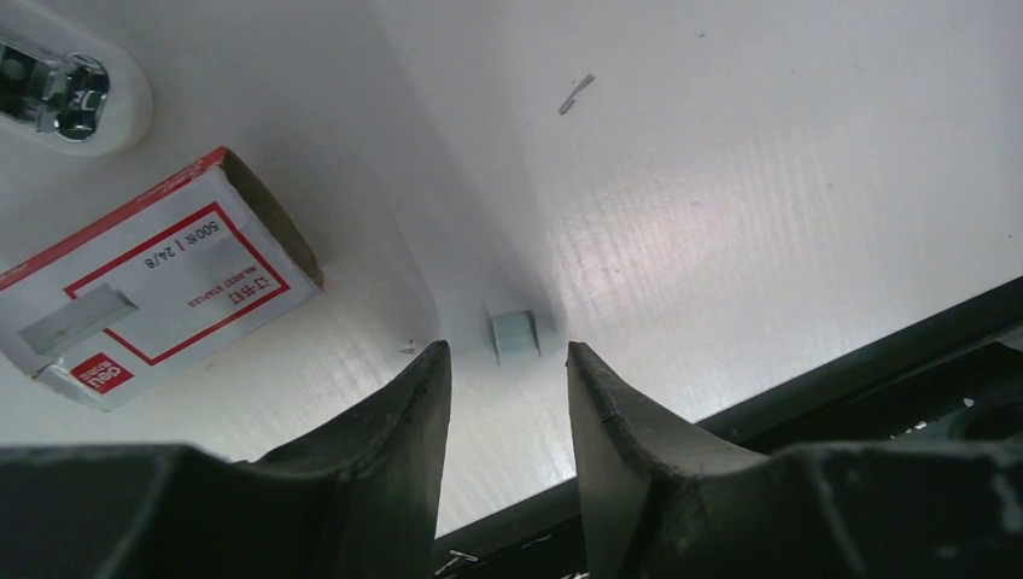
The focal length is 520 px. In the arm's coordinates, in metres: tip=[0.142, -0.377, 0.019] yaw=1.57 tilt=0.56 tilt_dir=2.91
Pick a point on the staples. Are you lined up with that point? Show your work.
Staples: pixel (512, 332)
Where the gripper would land: (505, 343)
Offset right in the image ~ 0.003 m
Offset up in the image ~ 0.004 m
Image right, in the arm's axes = (cos(yaw), sin(yaw)) = (cos(1.57), sin(1.57)) = (0.001, 1.000)
Image up, in the arm's axes = (-sin(yaw), cos(yaw)) = (-1.000, 0.001)
Move = offset right * image right + offset up * image up = 0.003 * (0.001, 1.000) + 0.004 * (-1.000, 0.001) = (-0.004, 0.003) m
New position = tip + move = (0.142, -0.377) + (-0.004, 0.003) = (0.138, -0.374) m
Length of the move = sqrt((-0.004)**2 + 0.003**2) = 0.005 m
Lined up (within 0.02 m)? 0.005 < 0.02, so yes
